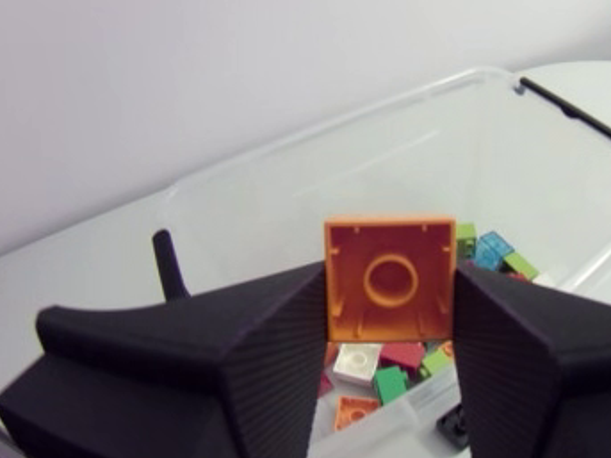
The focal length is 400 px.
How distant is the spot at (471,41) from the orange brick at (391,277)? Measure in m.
0.584 meters
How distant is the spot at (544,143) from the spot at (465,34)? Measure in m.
0.361 meters
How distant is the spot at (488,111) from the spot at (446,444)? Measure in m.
0.276 meters
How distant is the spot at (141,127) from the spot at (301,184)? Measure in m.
0.301 meters
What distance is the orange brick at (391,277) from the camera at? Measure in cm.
9.5 centimeters
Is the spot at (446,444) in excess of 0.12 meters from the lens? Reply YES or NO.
YES
